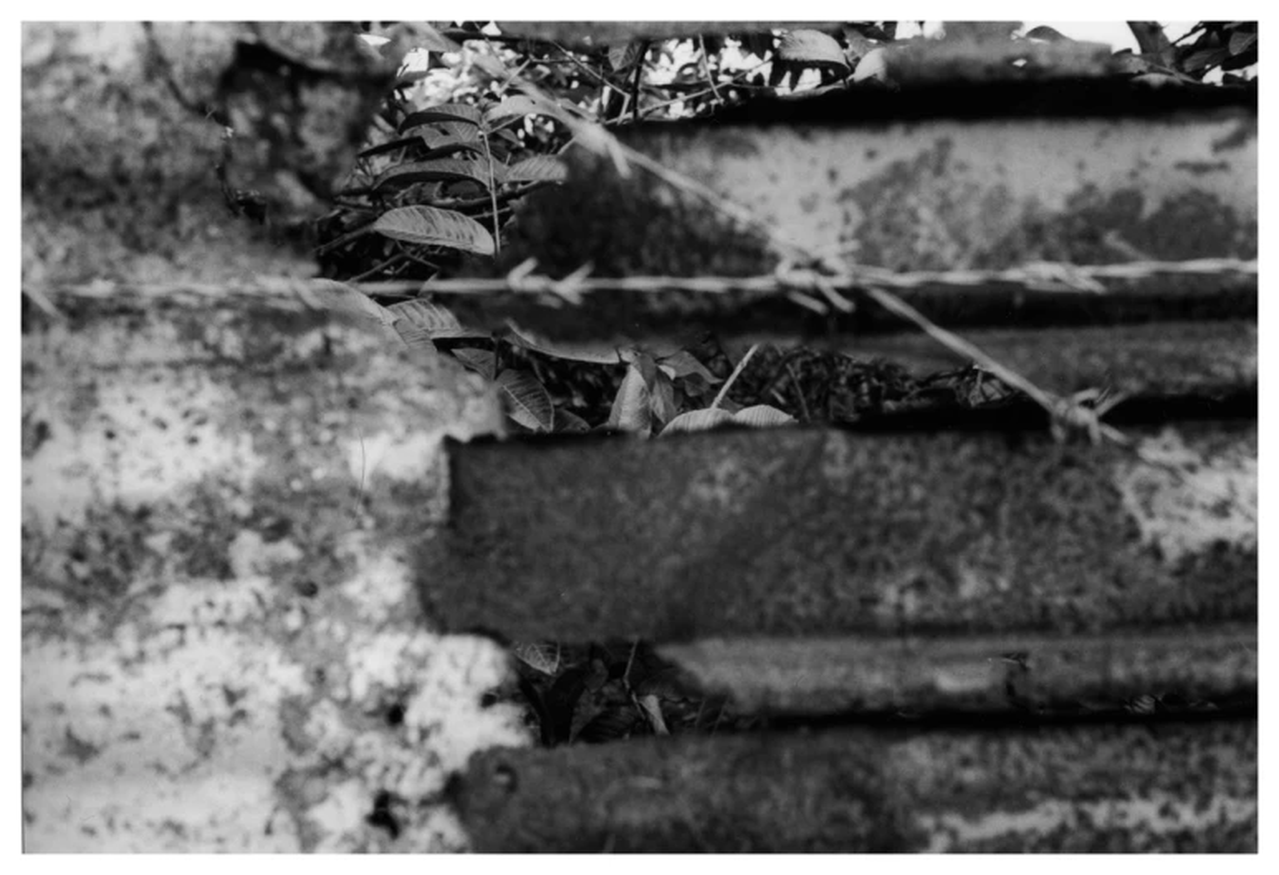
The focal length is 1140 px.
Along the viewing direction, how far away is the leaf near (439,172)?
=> 20.8 inches
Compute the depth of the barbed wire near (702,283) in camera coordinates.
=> 15.9 inches
